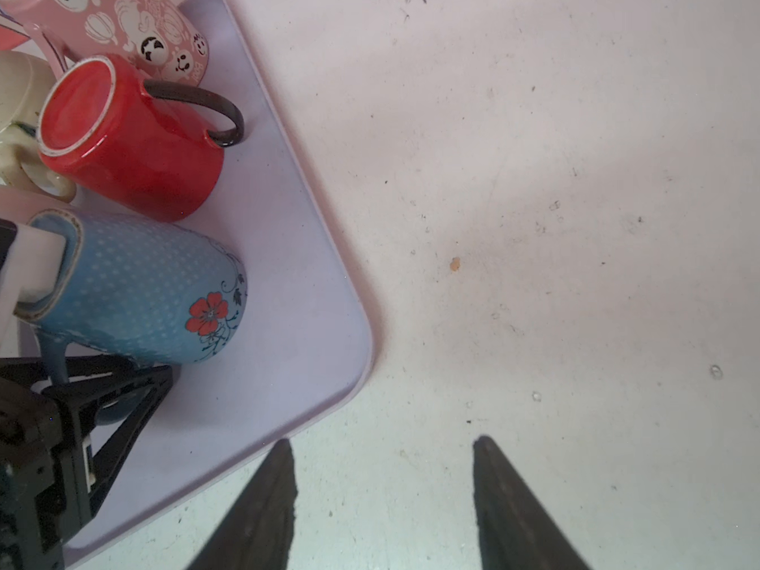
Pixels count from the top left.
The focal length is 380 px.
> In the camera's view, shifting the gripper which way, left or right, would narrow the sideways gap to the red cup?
left
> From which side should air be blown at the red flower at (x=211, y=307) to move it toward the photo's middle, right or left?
left
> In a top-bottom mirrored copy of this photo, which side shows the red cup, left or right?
left
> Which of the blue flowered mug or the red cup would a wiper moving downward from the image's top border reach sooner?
the red cup
